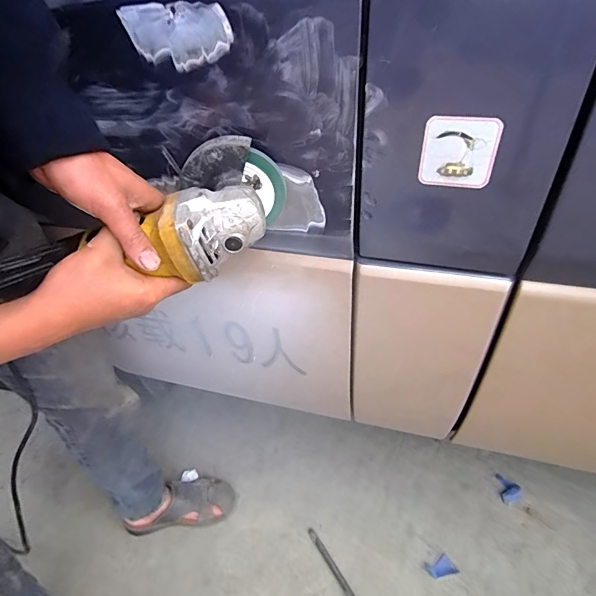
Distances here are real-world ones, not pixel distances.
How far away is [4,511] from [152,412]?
0.397 metres

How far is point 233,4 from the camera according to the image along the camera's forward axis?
1.060 ft

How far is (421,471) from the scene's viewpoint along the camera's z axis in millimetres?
977

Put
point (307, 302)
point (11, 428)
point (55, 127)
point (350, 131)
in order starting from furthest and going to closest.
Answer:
point (11, 428), point (307, 302), point (350, 131), point (55, 127)

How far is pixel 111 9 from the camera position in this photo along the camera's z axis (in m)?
0.352

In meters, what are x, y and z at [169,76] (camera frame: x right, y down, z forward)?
(-0.120, -0.206, 0.371)

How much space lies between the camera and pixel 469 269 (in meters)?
0.431

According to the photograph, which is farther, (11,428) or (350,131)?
(11,428)

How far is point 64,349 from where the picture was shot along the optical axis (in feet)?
1.863

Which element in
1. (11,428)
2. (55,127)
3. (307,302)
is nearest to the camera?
(55,127)

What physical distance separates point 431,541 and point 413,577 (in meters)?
0.084

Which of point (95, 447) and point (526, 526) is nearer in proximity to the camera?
point (95, 447)

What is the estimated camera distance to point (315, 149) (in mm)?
376

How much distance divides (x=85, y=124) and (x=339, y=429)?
3.022 feet

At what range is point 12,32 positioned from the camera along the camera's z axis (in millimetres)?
277

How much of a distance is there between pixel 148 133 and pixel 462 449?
98.9 centimetres

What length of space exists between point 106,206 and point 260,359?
0.385 m

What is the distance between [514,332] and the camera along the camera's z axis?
0.806m

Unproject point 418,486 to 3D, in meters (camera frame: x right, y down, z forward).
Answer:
(0.287, 0.450, 0.950)

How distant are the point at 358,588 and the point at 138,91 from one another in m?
0.929

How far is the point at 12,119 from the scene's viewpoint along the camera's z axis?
0.932 feet

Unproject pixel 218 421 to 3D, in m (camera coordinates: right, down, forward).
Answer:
(-0.222, 0.345, 1.120)
